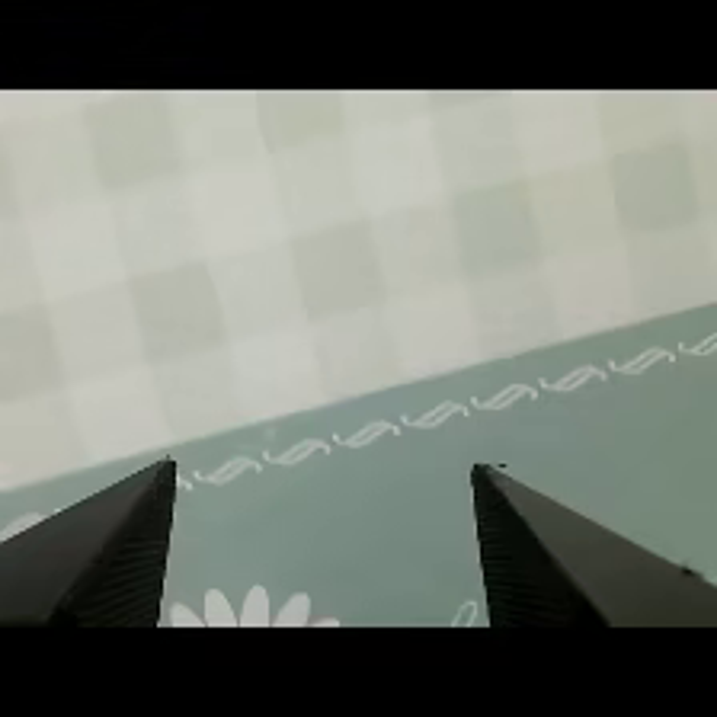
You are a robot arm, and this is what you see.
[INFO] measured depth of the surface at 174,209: 0.356m.
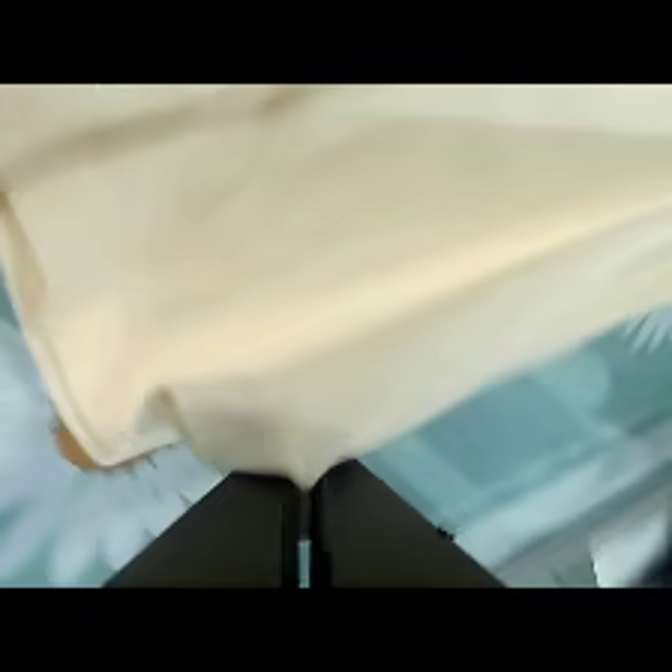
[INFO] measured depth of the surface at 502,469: 0.380m.
